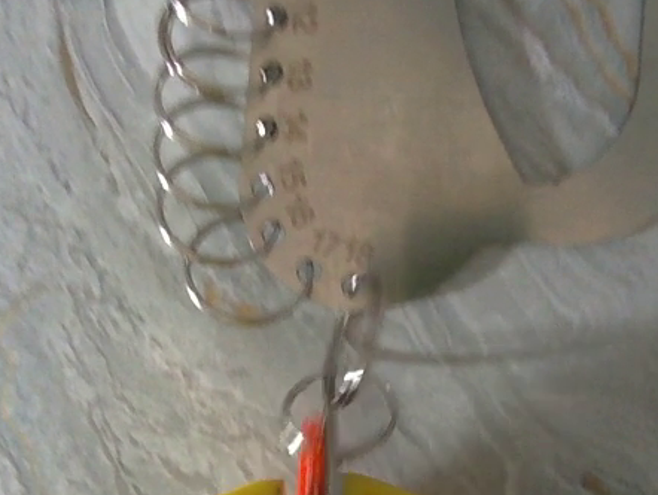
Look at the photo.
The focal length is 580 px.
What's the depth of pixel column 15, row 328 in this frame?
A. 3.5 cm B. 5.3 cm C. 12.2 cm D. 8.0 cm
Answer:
C
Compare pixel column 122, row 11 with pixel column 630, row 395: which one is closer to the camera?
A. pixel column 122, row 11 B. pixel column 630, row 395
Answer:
B
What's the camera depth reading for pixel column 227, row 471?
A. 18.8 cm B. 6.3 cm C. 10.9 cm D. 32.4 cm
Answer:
C
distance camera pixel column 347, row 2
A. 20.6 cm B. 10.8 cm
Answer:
B
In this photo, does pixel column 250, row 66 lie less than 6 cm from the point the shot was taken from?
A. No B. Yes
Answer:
A
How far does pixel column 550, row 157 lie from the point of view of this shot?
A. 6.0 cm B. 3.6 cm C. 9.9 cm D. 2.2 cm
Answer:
C
